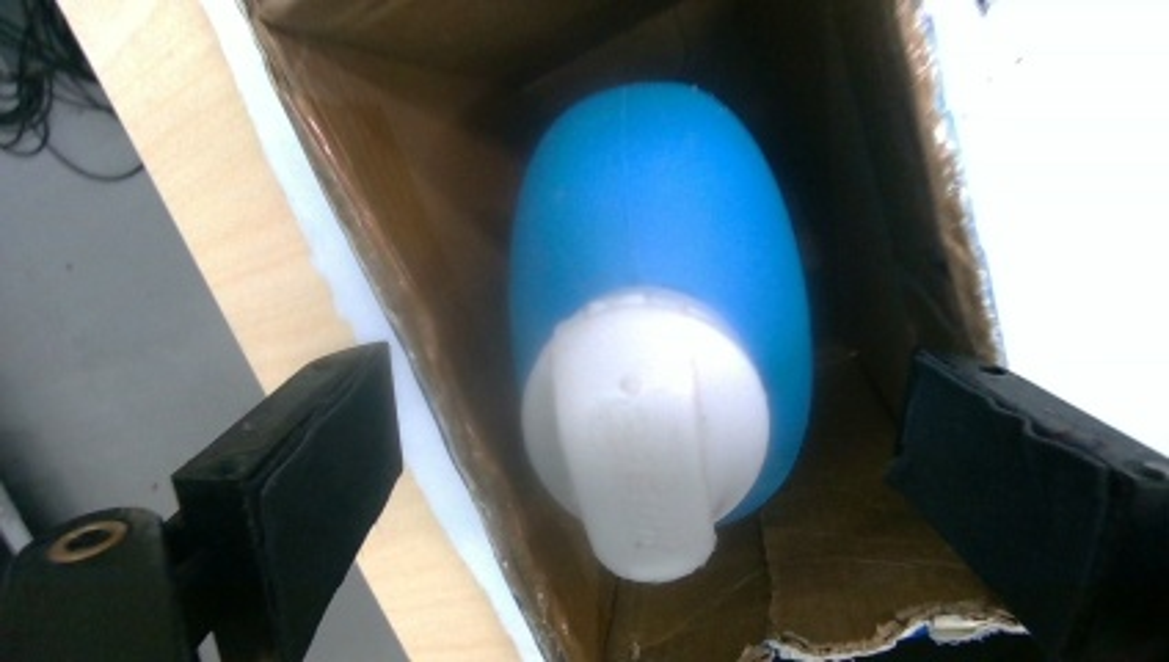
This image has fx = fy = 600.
1. Is the white cap small enough across to fit a 4.4 cm opening?
yes
2. depth check: the box vs the white cap, which is farther
Answer in a sentence.
Comparing the box with the white cap, the object at greater depth is the box.
3. I'd like the distance from the camera to the bottle. Answer in a sentence.
The range from the camera to the bottle is 7.4 cm.
